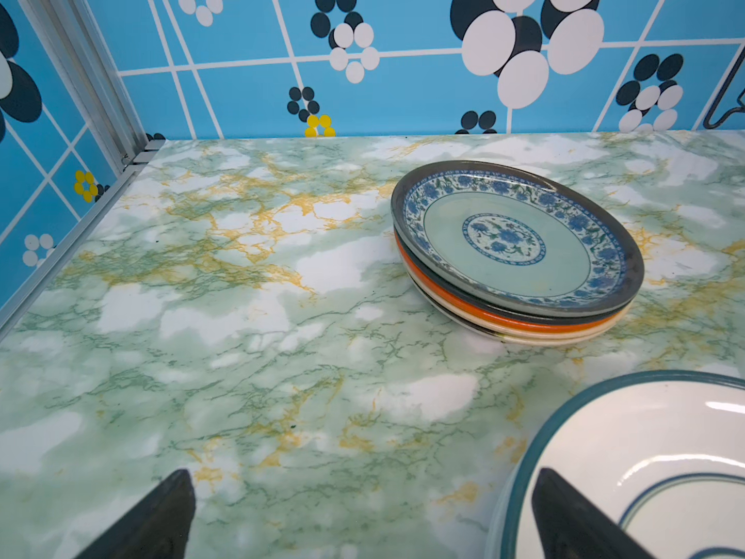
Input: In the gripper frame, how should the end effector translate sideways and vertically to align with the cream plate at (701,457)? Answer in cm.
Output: It's 13.4 centimetres right and 2.7 centimetres down.
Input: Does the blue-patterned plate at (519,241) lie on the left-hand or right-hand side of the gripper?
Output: My answer: right.
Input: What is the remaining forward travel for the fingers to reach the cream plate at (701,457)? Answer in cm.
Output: 3.0 centimetres.
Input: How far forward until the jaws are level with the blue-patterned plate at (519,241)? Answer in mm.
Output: I'd say 158 millimetres.
